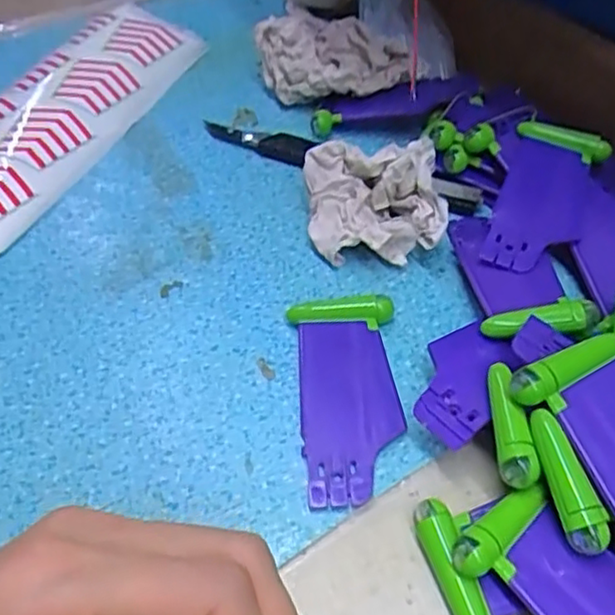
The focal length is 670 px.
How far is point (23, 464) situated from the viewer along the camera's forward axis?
0.823 feet

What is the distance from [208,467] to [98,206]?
0.166 m

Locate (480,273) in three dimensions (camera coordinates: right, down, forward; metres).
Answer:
(0.074, -0.015, 0.286)

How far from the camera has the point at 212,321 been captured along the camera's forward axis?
0.958 feet

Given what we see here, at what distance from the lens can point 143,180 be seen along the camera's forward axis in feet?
1.174

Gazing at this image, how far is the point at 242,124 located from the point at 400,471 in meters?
0.237

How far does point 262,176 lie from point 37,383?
0.517 ft

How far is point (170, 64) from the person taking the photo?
1.396 feet

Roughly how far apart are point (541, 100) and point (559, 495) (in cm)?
22.8

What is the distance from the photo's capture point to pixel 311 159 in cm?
31.6

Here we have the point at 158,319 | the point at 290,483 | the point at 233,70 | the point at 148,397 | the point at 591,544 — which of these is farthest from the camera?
the point at 233,70

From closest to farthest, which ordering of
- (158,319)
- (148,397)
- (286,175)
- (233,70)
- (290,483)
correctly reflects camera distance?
(290,483)
(148,397)
(158,319)
(286,175)
(233,70)

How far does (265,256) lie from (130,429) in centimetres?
10.4

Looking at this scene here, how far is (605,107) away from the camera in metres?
0.328

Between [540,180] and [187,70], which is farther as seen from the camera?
[187,70]

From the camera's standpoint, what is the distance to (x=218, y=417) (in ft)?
0.855

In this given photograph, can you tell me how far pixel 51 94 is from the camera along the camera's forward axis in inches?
14.96

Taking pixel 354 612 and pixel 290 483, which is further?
pixel 290 483

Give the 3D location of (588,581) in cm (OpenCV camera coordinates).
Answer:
(8.4, 8.2, 20.0)

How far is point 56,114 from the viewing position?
14.36 inches

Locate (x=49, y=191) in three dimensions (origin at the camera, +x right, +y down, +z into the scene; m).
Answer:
(-0.134, -0.060, 0.349)

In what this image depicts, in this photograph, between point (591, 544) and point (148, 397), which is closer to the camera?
point (591, 544)

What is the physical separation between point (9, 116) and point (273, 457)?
25.5 centimetres
